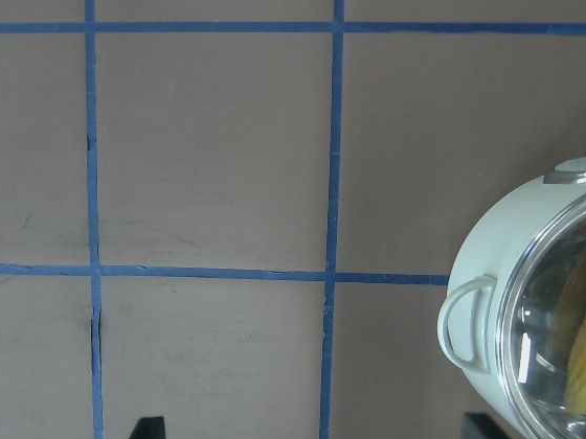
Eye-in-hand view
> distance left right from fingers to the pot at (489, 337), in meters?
Maybe 0.143 m right.
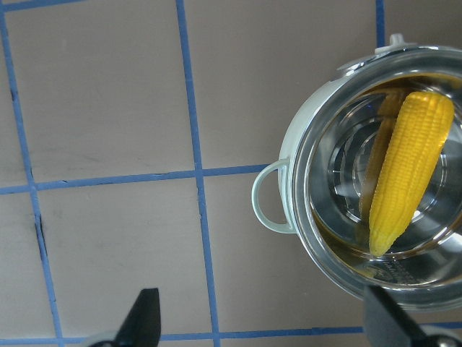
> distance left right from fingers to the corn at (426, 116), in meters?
Maybe 0.176 m right.
